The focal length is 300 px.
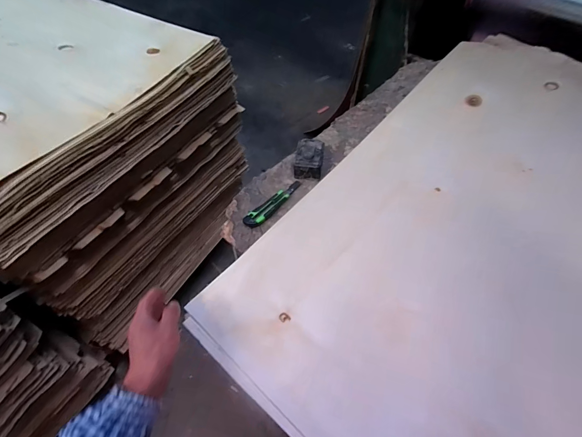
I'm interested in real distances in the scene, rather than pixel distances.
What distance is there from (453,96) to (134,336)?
957mm

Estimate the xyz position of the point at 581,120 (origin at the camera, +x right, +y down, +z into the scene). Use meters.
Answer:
(0.761, -0.256, 0.791)

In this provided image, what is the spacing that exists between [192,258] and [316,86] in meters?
1.828

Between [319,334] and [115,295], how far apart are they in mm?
811

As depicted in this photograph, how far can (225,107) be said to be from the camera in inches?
42.37

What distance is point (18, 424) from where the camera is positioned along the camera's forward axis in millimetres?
805

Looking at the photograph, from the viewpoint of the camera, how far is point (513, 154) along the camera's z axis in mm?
738

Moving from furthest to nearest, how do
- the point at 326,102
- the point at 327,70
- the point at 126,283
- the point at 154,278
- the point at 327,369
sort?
the point at 327,70 → the point at 326,102 → the point at 154,278 → the point at 126,283 → the point at 327,369

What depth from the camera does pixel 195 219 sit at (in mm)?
1223

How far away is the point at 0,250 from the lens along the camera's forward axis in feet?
2.083

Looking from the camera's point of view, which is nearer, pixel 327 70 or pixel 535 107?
pixel 535 107

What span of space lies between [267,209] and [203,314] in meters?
0.329

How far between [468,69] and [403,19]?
34.6 centimetres

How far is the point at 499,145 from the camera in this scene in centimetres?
77.9

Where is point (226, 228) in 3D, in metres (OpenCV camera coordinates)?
(-0.166, 0.025, 0.775)

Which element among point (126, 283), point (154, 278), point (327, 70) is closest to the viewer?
point (126, 283)

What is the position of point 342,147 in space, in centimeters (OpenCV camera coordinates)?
(15.6, -21.6, 92.1)

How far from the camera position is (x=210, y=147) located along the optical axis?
1098 millimetres

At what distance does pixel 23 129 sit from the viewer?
2.398ft

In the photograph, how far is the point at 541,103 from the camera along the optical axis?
83.9 cm

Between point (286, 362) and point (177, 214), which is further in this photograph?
point (177, 214)

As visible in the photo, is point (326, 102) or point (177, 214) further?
point (326, 102)

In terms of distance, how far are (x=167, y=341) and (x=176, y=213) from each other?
76.2 centimetres
